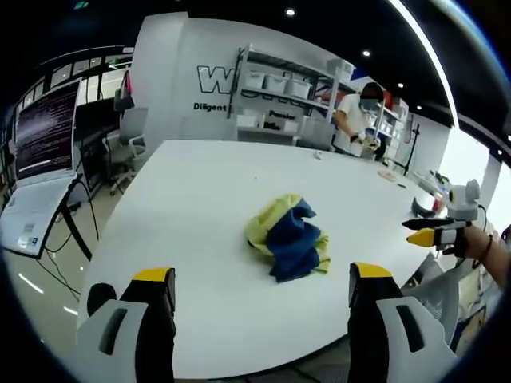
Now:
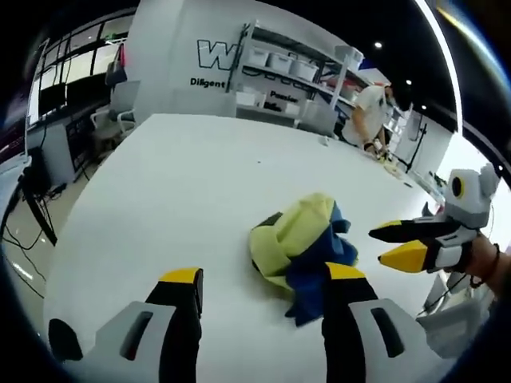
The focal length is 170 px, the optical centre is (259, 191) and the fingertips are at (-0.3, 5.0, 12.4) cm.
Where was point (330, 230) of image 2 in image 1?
[290, 212]
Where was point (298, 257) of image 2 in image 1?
[271, 230]
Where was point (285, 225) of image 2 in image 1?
[264, 213]
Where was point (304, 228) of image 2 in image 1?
[276, 214]
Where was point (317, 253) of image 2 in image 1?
[285, 228]
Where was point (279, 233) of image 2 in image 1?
[260, 217]
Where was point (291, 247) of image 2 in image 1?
[268, 225]
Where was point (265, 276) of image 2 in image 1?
[255, 244]
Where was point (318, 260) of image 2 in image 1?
[285, 232]
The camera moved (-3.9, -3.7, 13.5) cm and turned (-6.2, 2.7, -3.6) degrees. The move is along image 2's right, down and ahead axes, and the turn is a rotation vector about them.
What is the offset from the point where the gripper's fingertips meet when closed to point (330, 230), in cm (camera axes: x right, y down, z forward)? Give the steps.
Same point in image 1: (290, 212)
Lens distortion: too large to triangulate
Depth by eye ~ 17.9 cm
Right of the camera ~ 8.1 cm
Down from the camera ~ 4.5 cm
Offset = (right, down, depth) - fingertips = (8.1, 4.5, 17.9) - (-0.3, 5.0, 12.4) = (8.4, -0.5, 5.5) cm
Would closing now pinch that exact spot? no
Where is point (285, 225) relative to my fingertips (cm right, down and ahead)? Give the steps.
Same point in image 1: (264, 213)
Lens distortion: too large to triangulate
Depth by eye ~ 21.1 cm
Right of the camera = (x - centre x) * depth / focal length = (285 - 259) * 21.1 / 170 = 3.2 cm
Down from the camera = (y - centre y) * depth / focal length = (225 - 191) * 21.1 / 170 = 4.2 cm
Offset = (right, down, depth) - fingertips = (3.2, 4.2, 21.1) - (-0.3, 5.0, 12.4) = (3.5, -0.8, 8.7) cm
Would closing now pinch that exact spot? no
